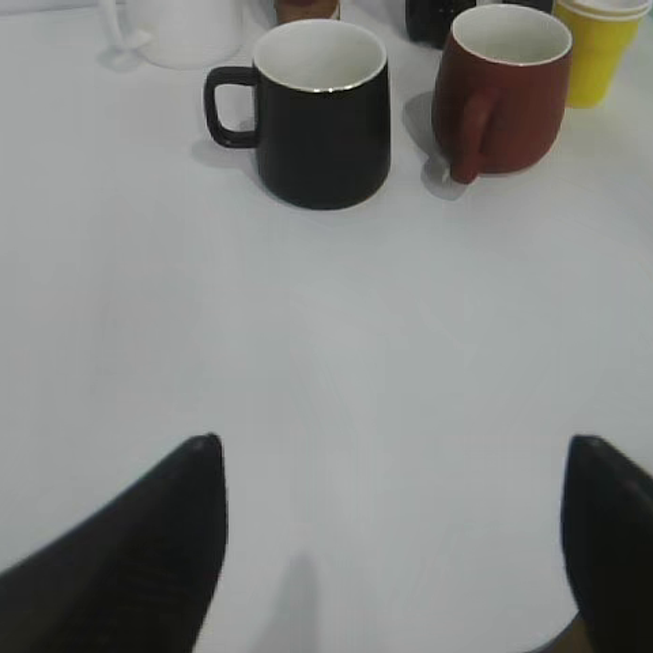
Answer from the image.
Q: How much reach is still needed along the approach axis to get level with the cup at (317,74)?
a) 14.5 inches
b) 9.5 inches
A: a
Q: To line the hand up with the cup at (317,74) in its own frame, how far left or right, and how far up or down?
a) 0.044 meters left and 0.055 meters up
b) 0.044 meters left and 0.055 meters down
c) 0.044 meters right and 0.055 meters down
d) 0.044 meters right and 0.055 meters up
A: a
